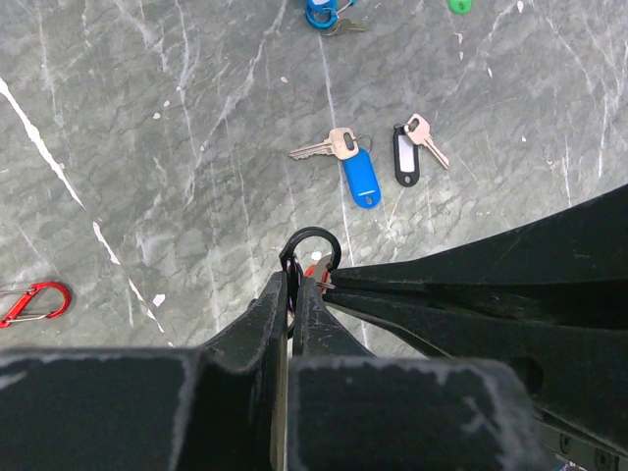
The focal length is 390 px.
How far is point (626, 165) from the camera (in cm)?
38.5
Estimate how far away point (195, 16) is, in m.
0.262
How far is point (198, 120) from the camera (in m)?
0.262
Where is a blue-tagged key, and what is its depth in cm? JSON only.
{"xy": [358, 167], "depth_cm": 29.1}
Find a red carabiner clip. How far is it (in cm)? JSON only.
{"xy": [29, 293], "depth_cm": 22.6}
